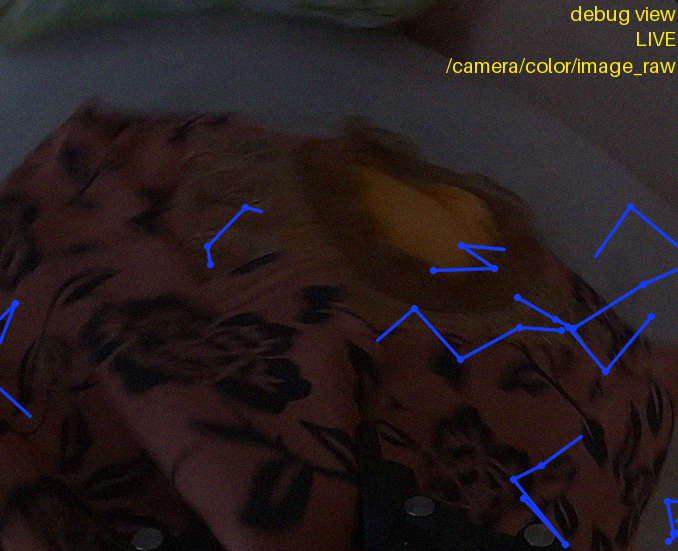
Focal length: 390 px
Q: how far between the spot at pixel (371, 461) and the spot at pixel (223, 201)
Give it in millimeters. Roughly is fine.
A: Approx. 120 mm.
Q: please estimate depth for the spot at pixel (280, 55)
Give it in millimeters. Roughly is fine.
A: Approx. 268 mm.
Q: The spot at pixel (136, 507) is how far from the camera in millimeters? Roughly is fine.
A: Approx. 87 mm.
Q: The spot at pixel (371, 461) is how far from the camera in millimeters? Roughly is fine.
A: Approx. 86 mm.
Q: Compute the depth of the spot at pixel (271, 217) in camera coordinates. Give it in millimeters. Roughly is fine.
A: Approx. 159 mm.
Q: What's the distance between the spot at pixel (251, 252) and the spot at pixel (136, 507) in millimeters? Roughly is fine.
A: Approx. 99 mm.
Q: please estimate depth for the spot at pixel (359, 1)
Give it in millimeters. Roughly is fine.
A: Approx. 260 mm.
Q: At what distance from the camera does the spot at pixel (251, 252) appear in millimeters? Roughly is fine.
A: Approx. 147 mm.
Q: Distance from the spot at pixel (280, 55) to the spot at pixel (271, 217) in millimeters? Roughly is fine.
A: Approx. 185 mm.
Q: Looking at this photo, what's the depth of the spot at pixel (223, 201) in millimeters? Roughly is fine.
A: Approx. 160 mm.
